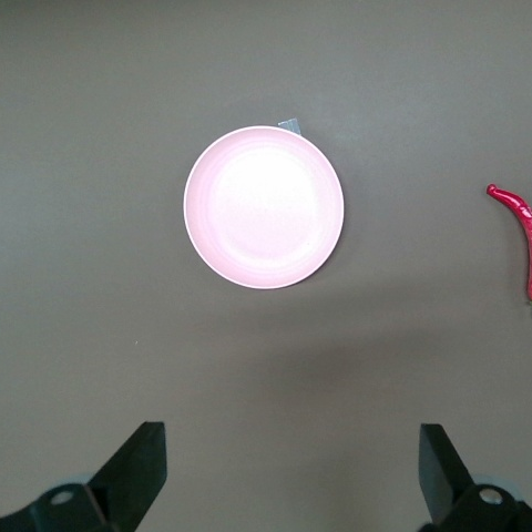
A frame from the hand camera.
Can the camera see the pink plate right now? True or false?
true
